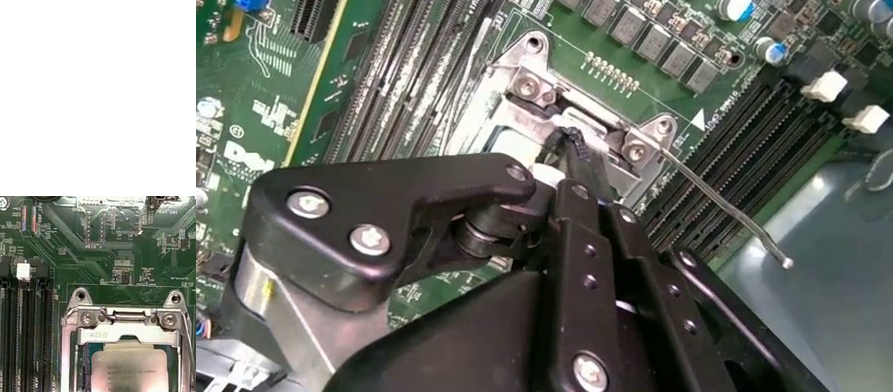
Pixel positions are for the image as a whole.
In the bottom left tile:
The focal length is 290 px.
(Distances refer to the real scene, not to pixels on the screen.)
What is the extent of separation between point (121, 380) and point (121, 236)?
83 mm

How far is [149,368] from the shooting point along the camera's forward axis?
162 millimetres

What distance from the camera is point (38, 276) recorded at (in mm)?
151

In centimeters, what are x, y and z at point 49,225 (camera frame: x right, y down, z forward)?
(-2.8, -4.0, 16.9)

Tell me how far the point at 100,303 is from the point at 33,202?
7.1cm

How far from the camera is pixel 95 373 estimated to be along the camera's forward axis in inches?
6.40

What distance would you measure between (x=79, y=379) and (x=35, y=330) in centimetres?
3.8

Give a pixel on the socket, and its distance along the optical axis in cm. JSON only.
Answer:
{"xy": [128, 327], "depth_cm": 16.4}

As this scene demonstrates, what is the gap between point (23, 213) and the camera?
0.169 meters

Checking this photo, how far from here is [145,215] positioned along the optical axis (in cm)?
17.0

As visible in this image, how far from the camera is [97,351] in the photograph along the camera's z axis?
0.533 feet

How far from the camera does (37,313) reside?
16.6 cm

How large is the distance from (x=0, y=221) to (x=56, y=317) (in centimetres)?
6.4

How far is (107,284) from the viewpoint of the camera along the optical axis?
16.9 centimetres

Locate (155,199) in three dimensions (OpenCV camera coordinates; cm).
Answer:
(3.2, -5.3, 15.9)
